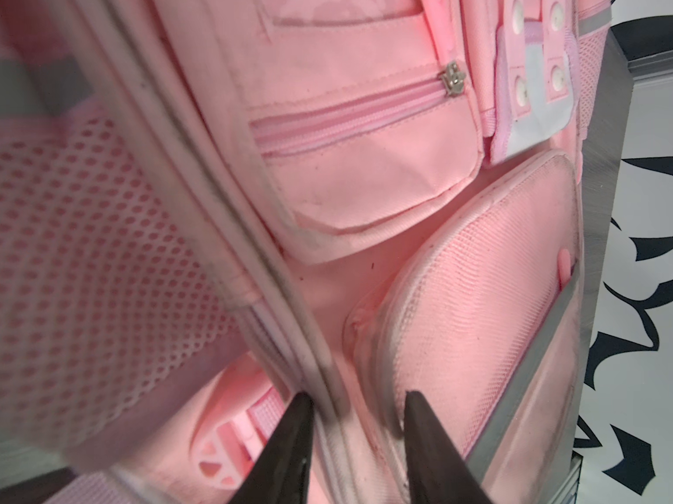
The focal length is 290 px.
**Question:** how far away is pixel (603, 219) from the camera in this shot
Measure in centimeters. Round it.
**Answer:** Roughly 48 centimetres.

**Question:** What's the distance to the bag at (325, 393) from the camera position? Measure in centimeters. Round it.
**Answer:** Roughly 9 centimetres.

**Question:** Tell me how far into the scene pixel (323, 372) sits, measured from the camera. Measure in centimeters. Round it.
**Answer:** Roughly 9 centimetres.

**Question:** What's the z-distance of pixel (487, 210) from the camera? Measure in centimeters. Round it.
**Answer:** Roughly 13 centimetres.

